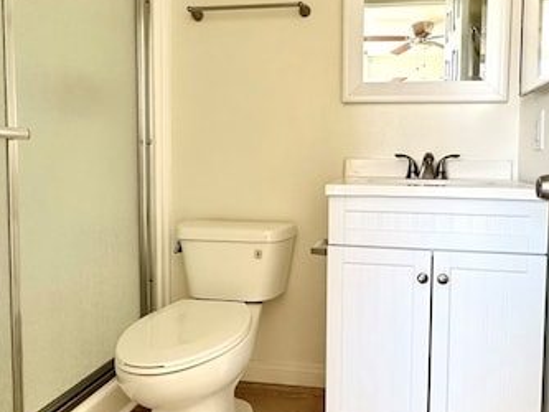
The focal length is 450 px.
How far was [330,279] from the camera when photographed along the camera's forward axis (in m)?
1.27

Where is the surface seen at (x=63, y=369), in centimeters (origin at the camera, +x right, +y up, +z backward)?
(-64, -51, -152)

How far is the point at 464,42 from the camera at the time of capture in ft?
4.90

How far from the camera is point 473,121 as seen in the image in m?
1.52

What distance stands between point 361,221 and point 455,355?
0.44m

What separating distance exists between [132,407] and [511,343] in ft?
4.41

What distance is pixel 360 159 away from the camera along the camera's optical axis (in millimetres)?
1638

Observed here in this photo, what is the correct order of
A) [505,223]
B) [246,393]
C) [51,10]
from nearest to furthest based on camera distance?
[505,223] < [51,10] < [246,393]

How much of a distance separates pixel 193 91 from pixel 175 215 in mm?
505

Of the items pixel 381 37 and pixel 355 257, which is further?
pixel 381 37

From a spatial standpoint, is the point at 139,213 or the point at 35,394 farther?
the point at 139,213

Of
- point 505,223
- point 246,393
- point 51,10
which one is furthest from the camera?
point 246,393

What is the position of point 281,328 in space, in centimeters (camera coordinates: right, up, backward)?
(4, -49, -183)

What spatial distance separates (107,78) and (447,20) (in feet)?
4.05

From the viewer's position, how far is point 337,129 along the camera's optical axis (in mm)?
1663

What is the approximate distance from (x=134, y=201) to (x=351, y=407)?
1.10m

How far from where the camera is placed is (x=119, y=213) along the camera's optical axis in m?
1.75

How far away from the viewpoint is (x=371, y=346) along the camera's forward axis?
1.24 meters

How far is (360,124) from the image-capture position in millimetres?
1635

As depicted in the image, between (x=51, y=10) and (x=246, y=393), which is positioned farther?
(x=246, y=393)

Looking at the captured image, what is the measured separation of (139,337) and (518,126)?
139 centimetres

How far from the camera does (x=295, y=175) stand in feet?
5.67

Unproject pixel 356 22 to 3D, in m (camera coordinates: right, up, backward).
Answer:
(0.31, 0.68, -1.57)
